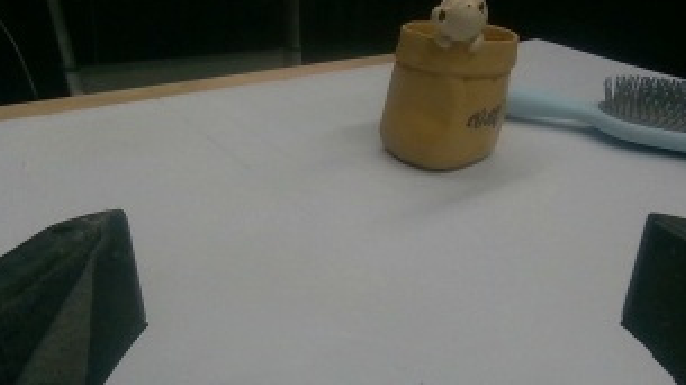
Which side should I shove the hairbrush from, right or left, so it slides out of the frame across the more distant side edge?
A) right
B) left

A

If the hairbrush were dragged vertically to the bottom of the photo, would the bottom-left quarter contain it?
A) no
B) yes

A

